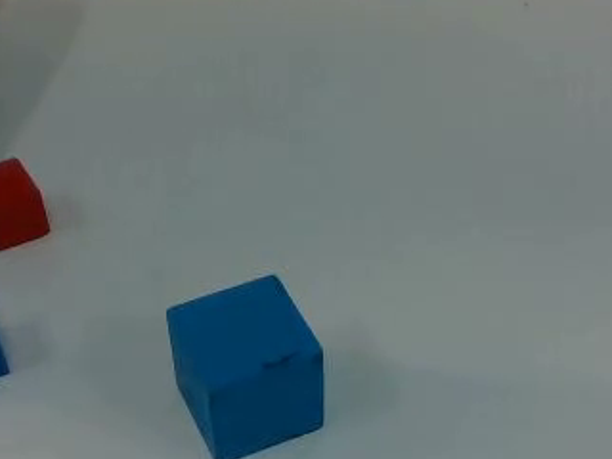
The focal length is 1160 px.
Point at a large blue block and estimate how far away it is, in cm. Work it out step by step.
Location: (245, 368)
Endpoints: (223, 289), (275, 445)
Span in pixels = √((275 - 223)² + (445 - 289)²) = 164 px
Physical span ≈ 6.8 cm
Distance from the camera = focal length · physical span / span in pixels = 1160 · 6.8 / 164 = 48.1 cm
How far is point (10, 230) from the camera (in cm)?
56.5
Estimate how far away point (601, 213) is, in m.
0.58
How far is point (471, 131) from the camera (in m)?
0.63
